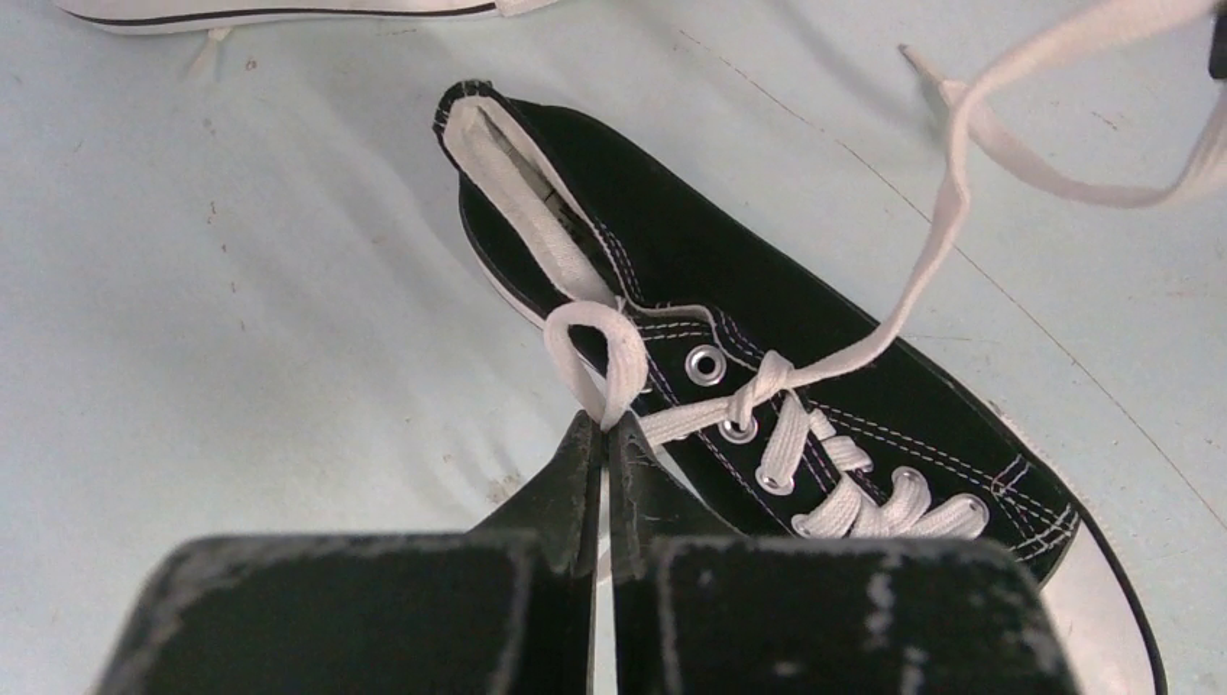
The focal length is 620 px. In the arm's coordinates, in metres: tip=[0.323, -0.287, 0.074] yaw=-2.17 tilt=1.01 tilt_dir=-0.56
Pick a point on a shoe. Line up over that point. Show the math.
Shoe: pixel (824, 452)
Going straight down, the gripper lands at: (624, 424)
Gap right in the picture ≈ 0.053 m
Gap up in the picture ≈ -0.007 m
Picture right, in the arm's axes = (cos(yaw), sin(yaw)) = (cos(-2.17), sin(-2.17)) = (-0.564, -0.826)
Picture up, in the arm's axes = (-sin(yaw), cos(yaw)) = (0.826, -0.564)
Move = gap right · picture right + gap up · picture up = 0.053 · (-0.564, -0.826) + (-0.007) · (0.826, -0.564) = (-0.036, -0.040) m
Goal = tip + move = (0.323, -0.287) + (-0.036, -0.040) = (0.287, -0.327) m
Distance to move = √((-0.036)² + (-0.040)²) = 0.054 m
Lined up already (within 0.02 m)? 0.054 ≥ 0.02, so no
